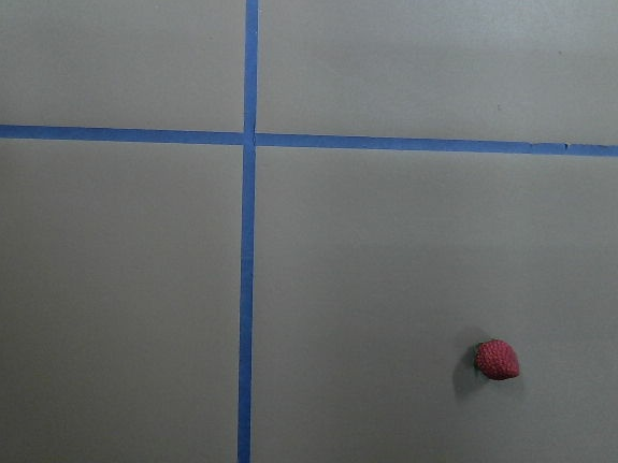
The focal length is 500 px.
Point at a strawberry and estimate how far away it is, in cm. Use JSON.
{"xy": [494, 360], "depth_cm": 38.1}
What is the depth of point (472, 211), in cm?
40.9
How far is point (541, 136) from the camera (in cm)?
41.5
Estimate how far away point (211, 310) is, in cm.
38.8
